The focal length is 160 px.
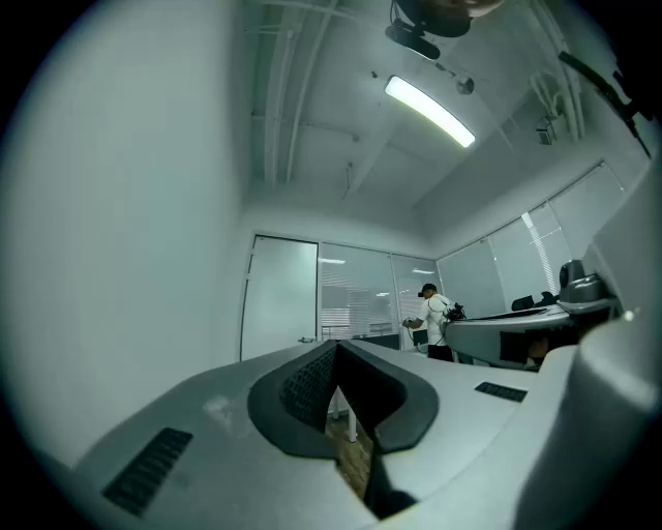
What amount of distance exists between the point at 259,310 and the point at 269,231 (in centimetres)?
103.2

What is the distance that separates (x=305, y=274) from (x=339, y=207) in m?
1.316

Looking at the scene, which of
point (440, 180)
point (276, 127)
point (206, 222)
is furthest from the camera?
point (440, 180)

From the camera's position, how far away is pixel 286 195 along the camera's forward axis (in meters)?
2.298

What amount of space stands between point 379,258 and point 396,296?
0.680m

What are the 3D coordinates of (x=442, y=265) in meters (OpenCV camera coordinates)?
(2.237, 0.025, 2.862)

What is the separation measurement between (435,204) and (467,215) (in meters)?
0.774

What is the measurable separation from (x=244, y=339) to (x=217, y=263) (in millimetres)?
890

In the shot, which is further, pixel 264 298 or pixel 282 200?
pixel 282 200

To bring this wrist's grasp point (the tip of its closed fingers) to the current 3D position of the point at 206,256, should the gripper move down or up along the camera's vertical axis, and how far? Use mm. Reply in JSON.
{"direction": "up", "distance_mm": 126}

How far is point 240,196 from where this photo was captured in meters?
1.819

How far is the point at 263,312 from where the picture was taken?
1707mm

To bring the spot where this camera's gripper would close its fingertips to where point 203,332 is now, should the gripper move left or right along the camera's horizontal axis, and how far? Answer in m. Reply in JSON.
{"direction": "left", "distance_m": 1.180}

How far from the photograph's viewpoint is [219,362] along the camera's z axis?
1.324 metres

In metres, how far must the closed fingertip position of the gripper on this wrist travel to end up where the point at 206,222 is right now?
1.526

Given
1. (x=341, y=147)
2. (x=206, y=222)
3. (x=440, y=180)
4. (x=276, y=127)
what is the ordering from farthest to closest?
(x=440, y=180)
(x=341, y=147)
(x=276, y=127)
(x=206, y=222)

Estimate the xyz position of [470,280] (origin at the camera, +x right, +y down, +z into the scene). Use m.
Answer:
(2.439, 0.281, 2.279)

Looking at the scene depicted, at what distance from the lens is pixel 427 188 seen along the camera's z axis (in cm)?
284.4

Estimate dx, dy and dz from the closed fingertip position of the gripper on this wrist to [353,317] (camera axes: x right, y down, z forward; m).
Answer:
(0.253, 0.663, 1.933)

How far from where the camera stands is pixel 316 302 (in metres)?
1.948

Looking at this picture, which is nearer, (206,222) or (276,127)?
(206,222)

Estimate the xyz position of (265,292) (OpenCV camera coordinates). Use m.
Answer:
(-0.829, 0.341, 1.788)

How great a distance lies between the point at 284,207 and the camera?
7.280 feet

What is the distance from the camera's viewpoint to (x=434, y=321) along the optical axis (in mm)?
1592

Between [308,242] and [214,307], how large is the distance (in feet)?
4.658

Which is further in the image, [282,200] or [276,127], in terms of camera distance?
[282,200]

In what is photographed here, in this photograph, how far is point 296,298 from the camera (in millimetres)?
1887
